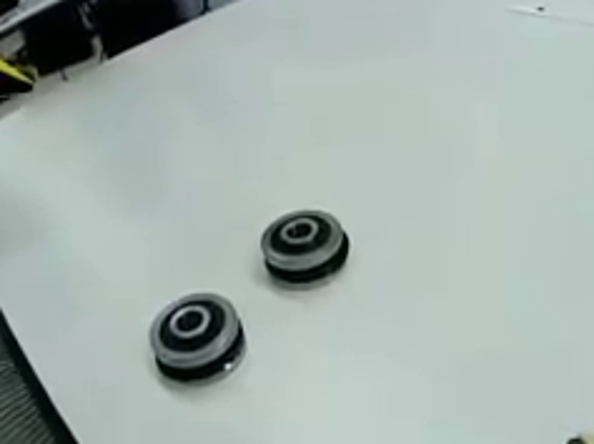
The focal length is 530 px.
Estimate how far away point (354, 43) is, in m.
0.533
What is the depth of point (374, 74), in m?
0.457
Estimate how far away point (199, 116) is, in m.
0.474
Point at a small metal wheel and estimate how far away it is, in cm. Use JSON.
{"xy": [199, 342], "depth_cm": 22.6}
